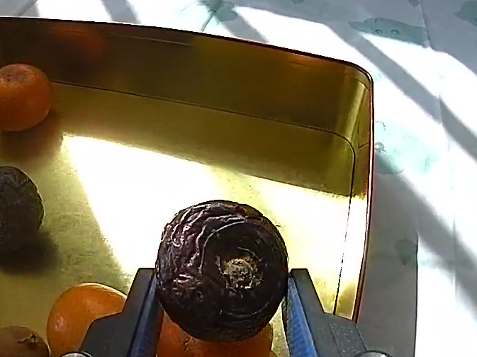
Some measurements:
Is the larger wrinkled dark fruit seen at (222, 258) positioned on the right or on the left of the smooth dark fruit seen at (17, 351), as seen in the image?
right

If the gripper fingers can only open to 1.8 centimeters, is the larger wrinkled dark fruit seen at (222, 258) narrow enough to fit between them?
no

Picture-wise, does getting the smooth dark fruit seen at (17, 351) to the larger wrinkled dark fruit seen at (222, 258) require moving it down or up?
up

